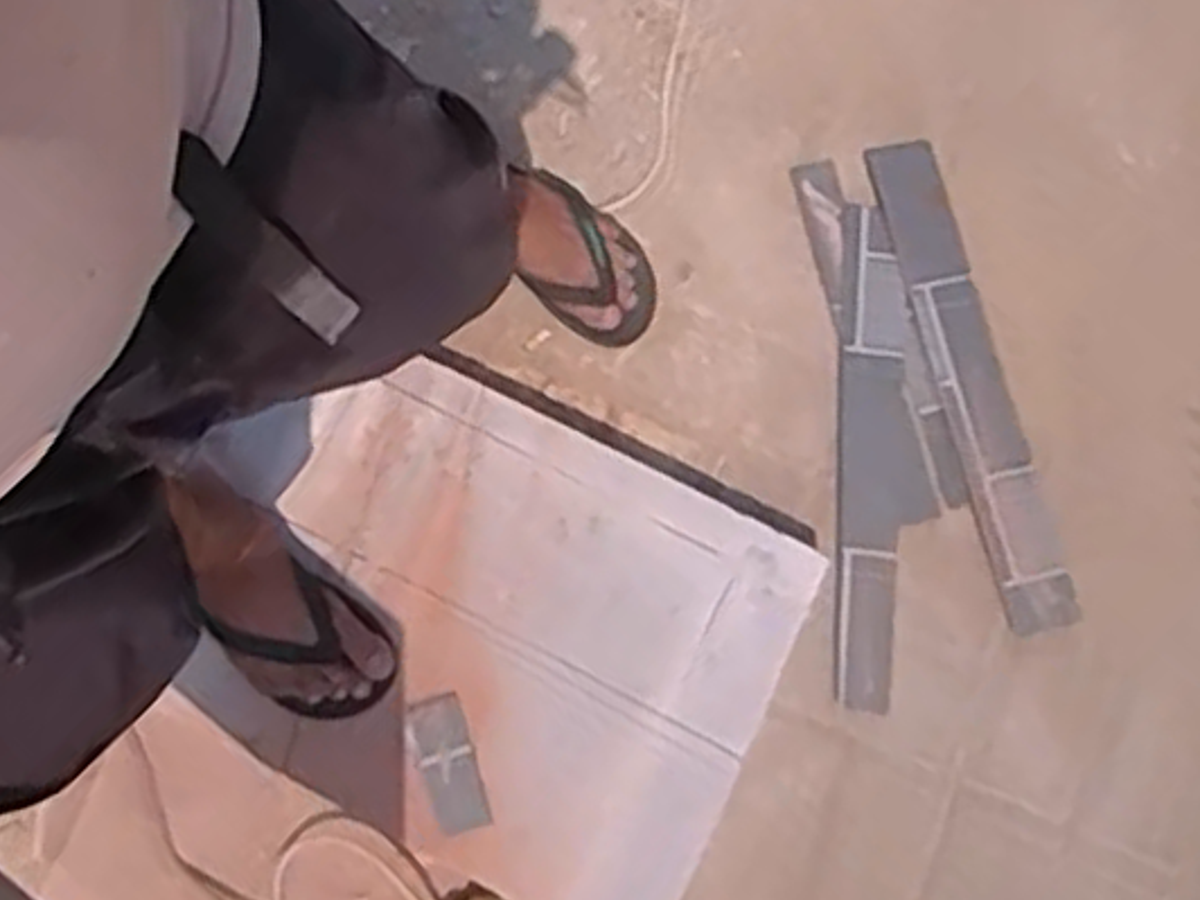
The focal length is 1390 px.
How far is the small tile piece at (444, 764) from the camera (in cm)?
123.9
